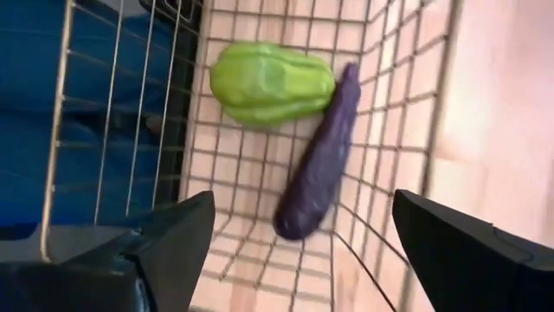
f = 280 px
Question: If objects were handed over in order from the top of the image to the bottom, which of the green pepper @ <272, 83> or the eggplant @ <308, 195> would be handed over first?
Answer: the green pepper

Question: If the picture were mirrored top-to-bottom, would the green pepper @ <272, 83> then sit nearer the bottom edge than the eggplant?
Answer: yes

